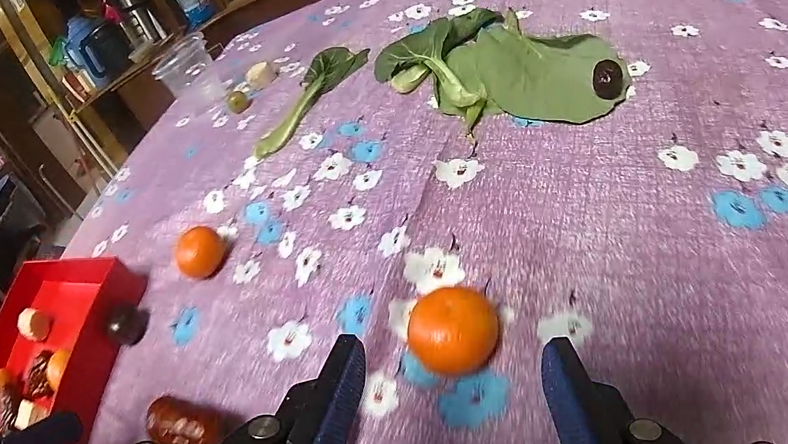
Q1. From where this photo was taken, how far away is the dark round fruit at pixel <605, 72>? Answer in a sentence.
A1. In this image, the depth of the dark round fruit at pixel <605, 72> is roughly 23 cm.

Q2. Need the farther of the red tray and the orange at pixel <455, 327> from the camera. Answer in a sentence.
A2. Given the red tray and the orange at pixel <455, 327>, the farther one from the lens is the red tray.

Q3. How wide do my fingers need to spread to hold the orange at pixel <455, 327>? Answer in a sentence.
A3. The orange at pixel <455, 327> measures 3 cm across.

